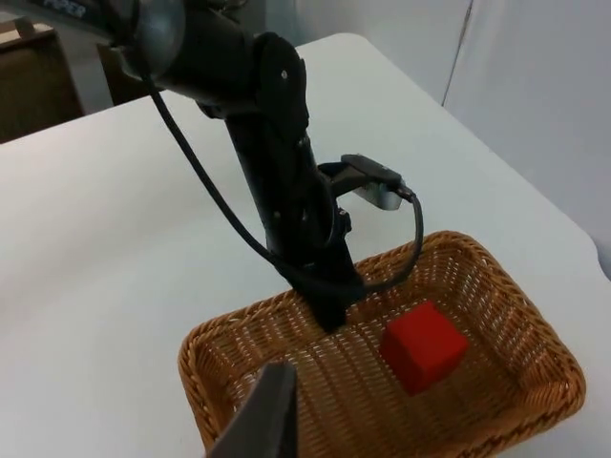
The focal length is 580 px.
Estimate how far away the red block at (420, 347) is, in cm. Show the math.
Real size ~ 6.8 cm
Opposite edges: (391, 368), (453, 325)
Size in the image = sqrt((453 - 391)**2 + (368 - 325)**2) = 75 px
Distance = focal length * real size / size in the image = 580 * 6.8 / 75 = 52.6 cm
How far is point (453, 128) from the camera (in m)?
0.745
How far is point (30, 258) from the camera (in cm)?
59.9
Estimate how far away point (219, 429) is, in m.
0.434
